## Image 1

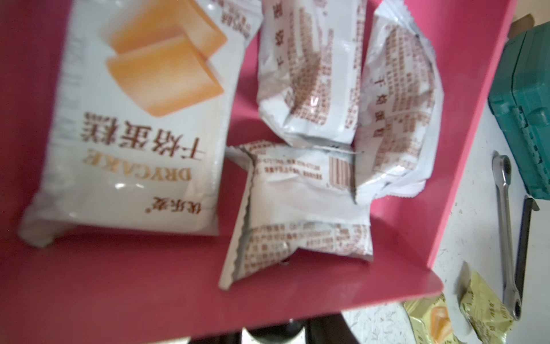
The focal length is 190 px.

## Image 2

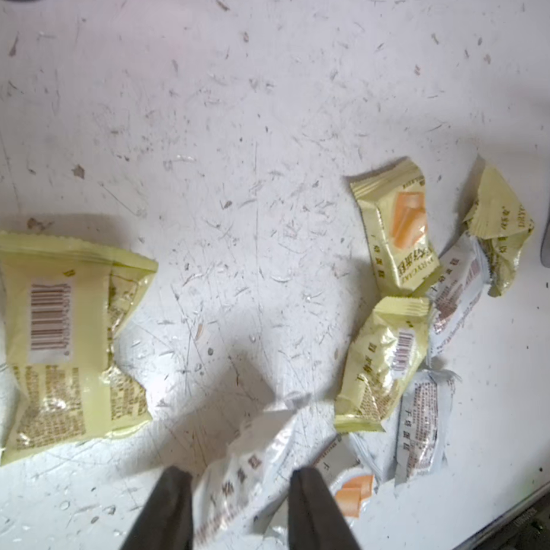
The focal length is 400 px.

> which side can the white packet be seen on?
right
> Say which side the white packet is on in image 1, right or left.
left
